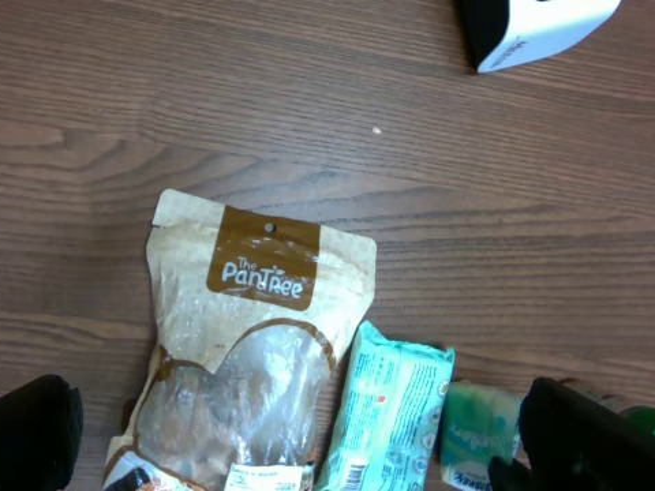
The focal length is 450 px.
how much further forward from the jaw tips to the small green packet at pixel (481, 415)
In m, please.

0.146

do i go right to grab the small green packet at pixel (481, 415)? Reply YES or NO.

YES.

